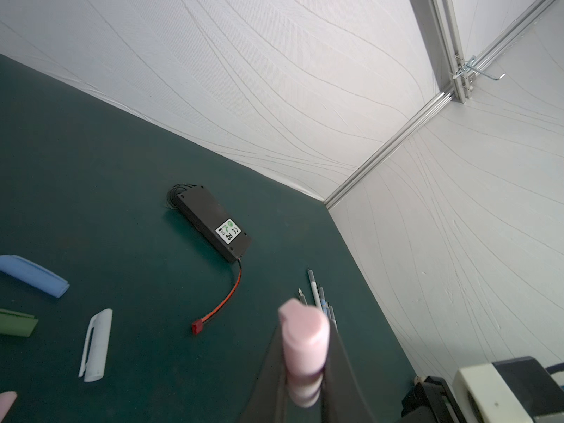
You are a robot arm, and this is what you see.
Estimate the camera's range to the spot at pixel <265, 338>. 14.8in
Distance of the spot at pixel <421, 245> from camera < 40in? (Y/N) Y
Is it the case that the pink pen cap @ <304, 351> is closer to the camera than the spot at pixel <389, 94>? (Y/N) Y
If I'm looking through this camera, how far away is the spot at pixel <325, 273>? 24.0in
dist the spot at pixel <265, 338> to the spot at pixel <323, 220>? 19.4in
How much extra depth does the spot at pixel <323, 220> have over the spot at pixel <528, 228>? 10.6in
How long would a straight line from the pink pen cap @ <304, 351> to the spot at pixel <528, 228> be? 30.4in
